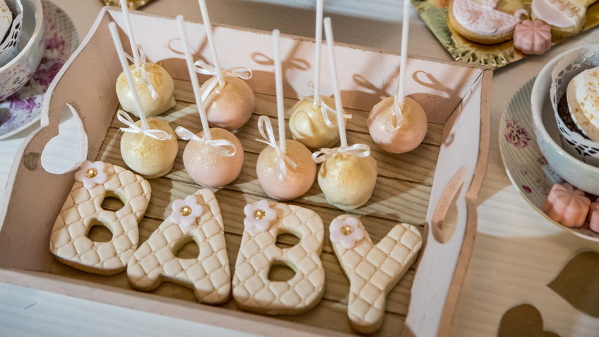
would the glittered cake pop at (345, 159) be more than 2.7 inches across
no
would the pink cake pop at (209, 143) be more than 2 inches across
no
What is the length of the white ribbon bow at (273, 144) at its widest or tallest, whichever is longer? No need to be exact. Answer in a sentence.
It's about 2 inches long.
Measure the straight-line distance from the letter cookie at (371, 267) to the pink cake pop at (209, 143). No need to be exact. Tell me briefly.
Estimated: 5 inches.
